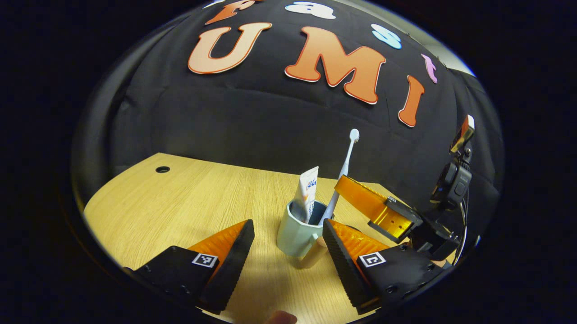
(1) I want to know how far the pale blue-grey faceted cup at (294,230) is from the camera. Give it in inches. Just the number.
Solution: 7.7
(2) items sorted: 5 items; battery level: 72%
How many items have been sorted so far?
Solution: 5 items have been sorted.
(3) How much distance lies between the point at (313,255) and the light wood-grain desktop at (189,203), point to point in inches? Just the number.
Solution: 12.0
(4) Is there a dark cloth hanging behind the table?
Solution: Yes, there is.
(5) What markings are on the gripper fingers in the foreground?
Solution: Each finger has a small square black-and-white marker on it.
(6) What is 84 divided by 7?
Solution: 12
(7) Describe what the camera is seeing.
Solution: A fisheye view shows a light wooden table with a mug holding a toothbrush and a tube, with black and orange gripper fingers in the foreground. Another robot gripper reaches in from the right. Behind the table, large colourful letters are fixed to a dark cloth.
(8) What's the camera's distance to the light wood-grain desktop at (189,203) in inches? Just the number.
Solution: 11.1
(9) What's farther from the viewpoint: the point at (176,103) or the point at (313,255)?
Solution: point at (176,103)
